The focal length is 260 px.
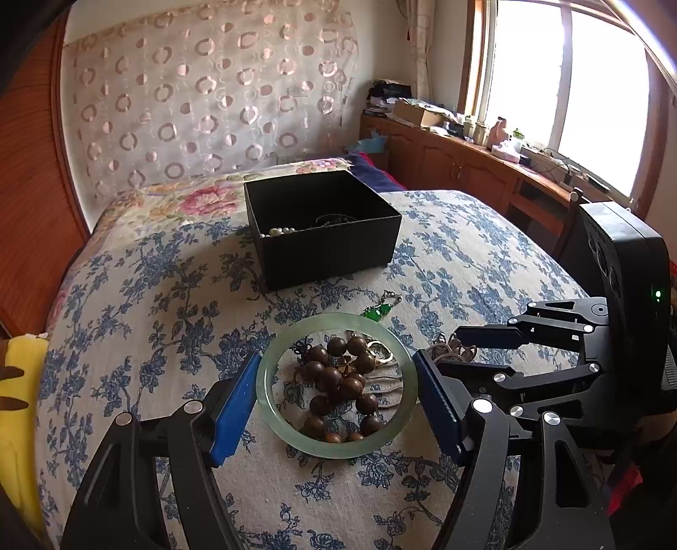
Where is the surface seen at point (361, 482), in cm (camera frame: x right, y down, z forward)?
(1.4, 11.3, 12.0)

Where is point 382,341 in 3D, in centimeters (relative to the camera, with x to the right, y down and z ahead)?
(2.1, 2.5, 12.0)

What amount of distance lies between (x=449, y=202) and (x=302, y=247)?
12.59 inches

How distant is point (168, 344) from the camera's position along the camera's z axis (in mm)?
175

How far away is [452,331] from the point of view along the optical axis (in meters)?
0.205

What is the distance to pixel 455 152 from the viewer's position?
1.287 metres

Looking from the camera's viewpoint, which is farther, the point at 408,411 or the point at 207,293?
the point at 207,293

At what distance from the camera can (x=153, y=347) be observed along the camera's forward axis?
0.171 metres

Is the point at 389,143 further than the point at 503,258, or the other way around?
the point at 389,143

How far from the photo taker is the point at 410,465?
0.128 m

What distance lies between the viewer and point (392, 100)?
1.670 m

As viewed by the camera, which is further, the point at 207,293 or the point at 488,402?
the point at 207,293

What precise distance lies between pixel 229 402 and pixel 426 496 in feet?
0.422

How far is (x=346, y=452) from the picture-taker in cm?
8.7

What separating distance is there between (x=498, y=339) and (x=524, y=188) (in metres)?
1.295

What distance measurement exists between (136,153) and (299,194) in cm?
199.2

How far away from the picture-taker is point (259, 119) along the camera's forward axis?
1.642 meters
